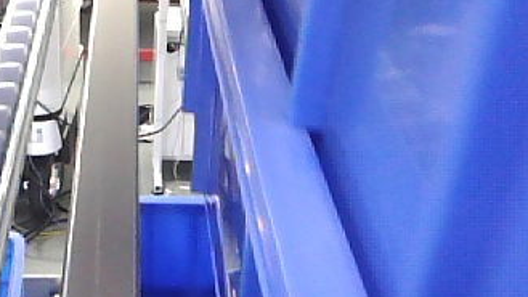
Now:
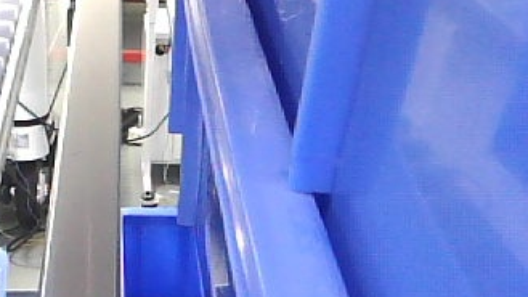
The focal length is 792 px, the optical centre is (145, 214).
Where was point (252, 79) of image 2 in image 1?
[260, 44]
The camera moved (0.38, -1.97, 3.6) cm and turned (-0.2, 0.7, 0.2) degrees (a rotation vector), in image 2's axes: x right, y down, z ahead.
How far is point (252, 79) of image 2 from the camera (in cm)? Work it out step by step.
Same point in image 1: (260, 44)
Lens distortion: small
Without the rotation = (260, 44) rotated by (0.2, -0.7, -0.2) degrees = (250, 41)
Parallax in y = 41 - 79 = -38 px
Pixels from centre = 41 - 214 = -173 px
Depth = (focal length × move down - pixels from centre × move ahead) / parallax = (792 × (-1.97) - (-173) × 3.6) / (-38) = (-1560.24 - (-622.8)) / (-38) = -937.44 / (-38) = 24.7 cm
